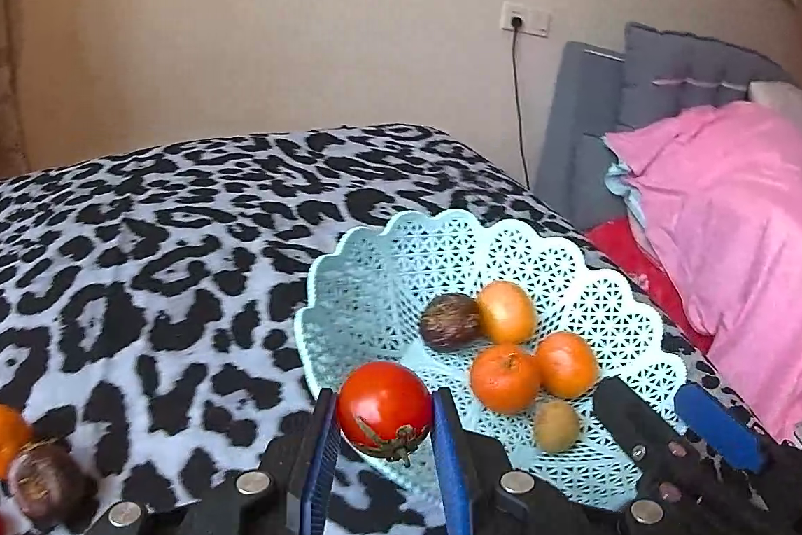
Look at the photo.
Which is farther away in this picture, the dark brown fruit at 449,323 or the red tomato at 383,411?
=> the dark brown fruit
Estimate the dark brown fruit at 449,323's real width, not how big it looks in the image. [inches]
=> about 1.5 in
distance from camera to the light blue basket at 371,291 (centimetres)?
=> about 26.5 cm
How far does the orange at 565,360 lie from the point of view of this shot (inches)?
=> about 9.1 in
